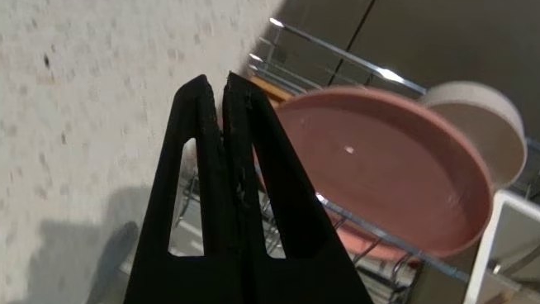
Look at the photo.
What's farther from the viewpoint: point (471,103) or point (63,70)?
point (471,103)
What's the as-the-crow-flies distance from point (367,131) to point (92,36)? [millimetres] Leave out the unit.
318
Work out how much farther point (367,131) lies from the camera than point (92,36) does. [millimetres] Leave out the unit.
277
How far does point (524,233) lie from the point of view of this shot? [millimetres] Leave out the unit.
540
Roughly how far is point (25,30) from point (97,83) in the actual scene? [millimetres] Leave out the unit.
38
